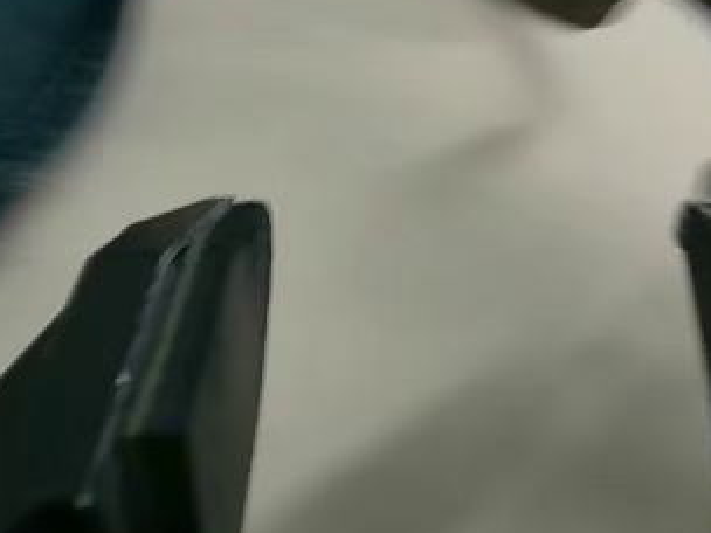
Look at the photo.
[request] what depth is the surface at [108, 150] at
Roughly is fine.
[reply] 8 in.
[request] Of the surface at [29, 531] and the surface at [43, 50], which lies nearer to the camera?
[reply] The surface at [29, 531].
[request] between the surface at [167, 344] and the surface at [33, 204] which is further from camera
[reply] The surface at [33, 204].
